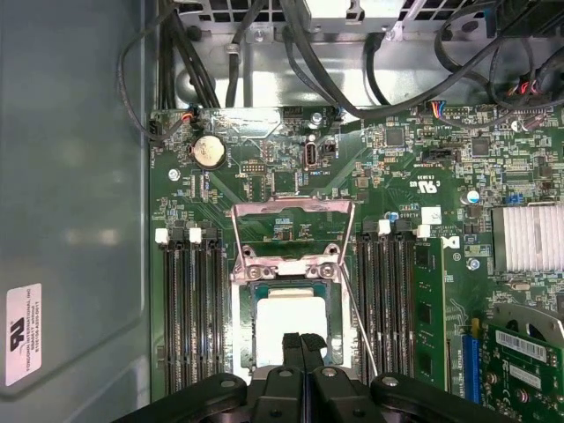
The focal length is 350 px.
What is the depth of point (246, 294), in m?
0.22
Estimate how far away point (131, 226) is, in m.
0.21
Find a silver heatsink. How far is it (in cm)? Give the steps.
Location: (529, 239)
Edges: (527, 206), (529, 271)
Apparent size = √((529 - 527)² + (271 - 206)²) = 65 px
Physical size ≈ 4.2 cm
Distance = focal length · physical size / apparent size = 350 · 4.2 / 65 = 22.6 cm
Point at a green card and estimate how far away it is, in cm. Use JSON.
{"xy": [529, 371], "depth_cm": 17.5}
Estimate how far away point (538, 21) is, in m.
0.18
